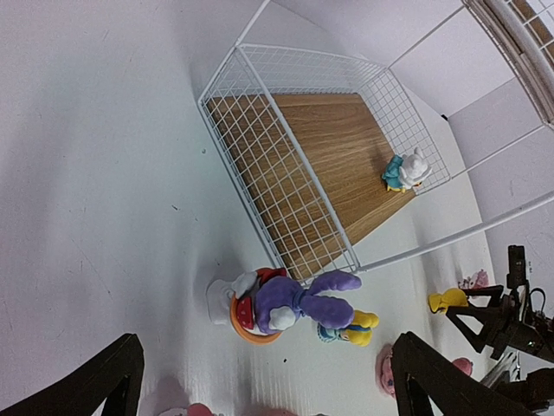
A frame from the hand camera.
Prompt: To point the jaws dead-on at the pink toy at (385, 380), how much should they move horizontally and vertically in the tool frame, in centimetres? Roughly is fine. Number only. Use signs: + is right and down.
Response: [13, 20]

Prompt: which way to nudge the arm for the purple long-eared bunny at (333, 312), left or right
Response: right

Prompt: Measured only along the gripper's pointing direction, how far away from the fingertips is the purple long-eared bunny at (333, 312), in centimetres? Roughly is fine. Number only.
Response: 4

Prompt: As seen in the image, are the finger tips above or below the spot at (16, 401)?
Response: above

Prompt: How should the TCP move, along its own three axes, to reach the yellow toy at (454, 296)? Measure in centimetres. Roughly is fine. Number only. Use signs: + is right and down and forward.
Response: [26, 18, 19]

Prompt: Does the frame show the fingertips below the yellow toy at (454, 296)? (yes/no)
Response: yes

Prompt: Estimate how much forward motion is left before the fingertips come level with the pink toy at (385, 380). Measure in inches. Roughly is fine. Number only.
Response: 4

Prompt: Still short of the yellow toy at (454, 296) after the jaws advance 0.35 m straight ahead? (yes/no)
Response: no

